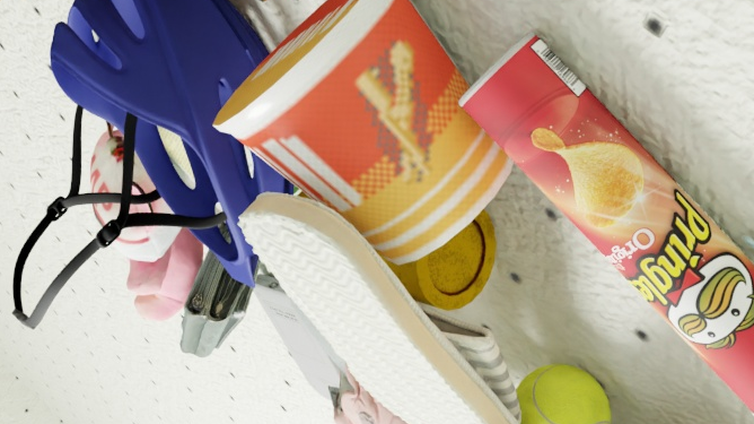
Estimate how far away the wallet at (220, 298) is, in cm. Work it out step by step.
Edges: (219, 260), (183, 351)
Real size parallel to the image plane: about 8.9 cm
Apparent size = sqrt((219 - 183)^2 + (351 - 260)^2) = 98 px
Focal length: about 1040 px
Distance from the camera = focal length * real size / apparent size = 1040 * 8.9 / 98 = 94.4 cm
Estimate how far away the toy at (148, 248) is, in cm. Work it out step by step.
Edges: (104, 133), (182, 309)
Real size parallel to the image plane: about 17.4 cm
Apparent size = sqrt((182 - 104)^2 + (309 - 133)^2) = 193 px
Distance from the camera = focal length * real size / apparent size = 1040 * 17.4 / 193 = 93.8 cm
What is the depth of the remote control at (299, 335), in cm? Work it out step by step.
Edges: (257, 271), (338, 393)
Real size parallel to the image plane: about 13.8 cm
Apparent size = sqrt((338 - 257)^2 + (393 - 271)^2) = 146 px
Distance from the camera = focal length * real size / apparent size = 1040 * 13.8 / 146 = 98.3 cm
